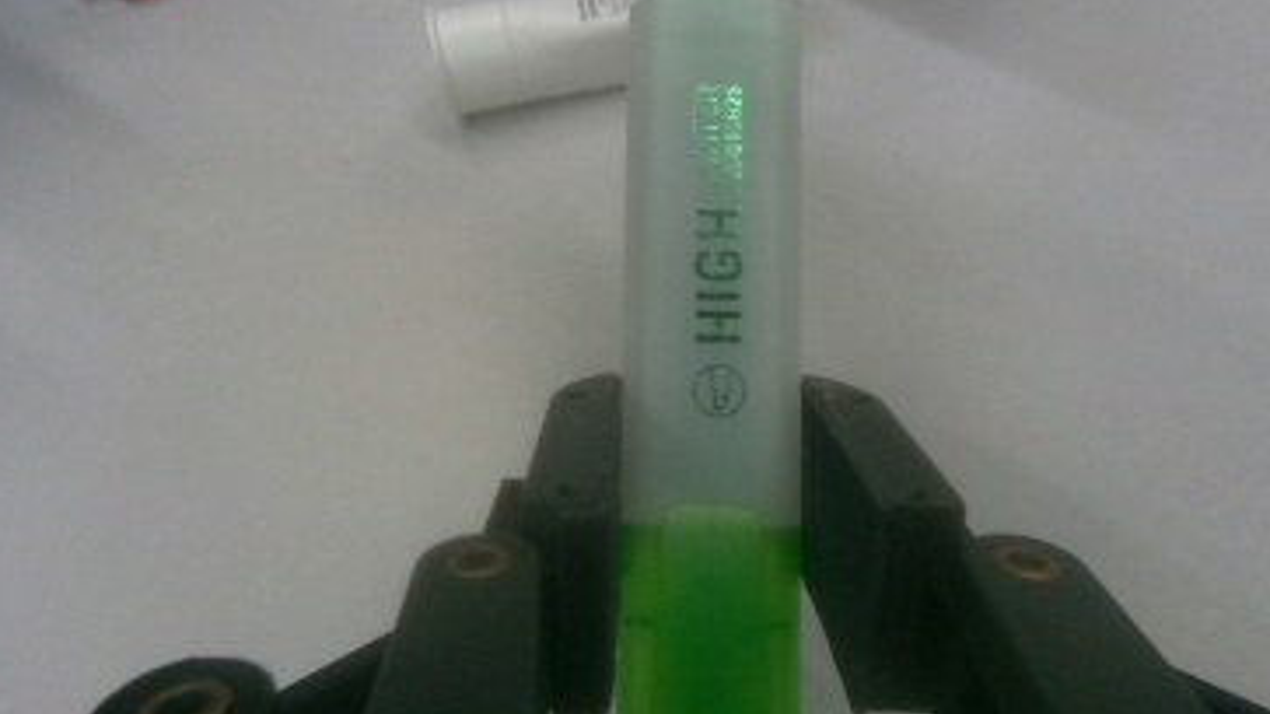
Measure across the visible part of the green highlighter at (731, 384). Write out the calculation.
Real size ≈ 1.8 cm
Edges: (628, 384), (795, 384)
Size in the image = 795 − 628 = 167 px
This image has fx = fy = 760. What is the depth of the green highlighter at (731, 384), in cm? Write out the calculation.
Depth = focal length × real size / size in the image = 760 × 1.8 / 167 = 8.2 cm
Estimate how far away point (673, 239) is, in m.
0.083
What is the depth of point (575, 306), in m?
0.171
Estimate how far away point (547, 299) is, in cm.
17.3
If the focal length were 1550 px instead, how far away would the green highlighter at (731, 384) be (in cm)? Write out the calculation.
Depth = focal length × real size / size in the image = 1550 × 1.8 / 167 = 16.7 cm
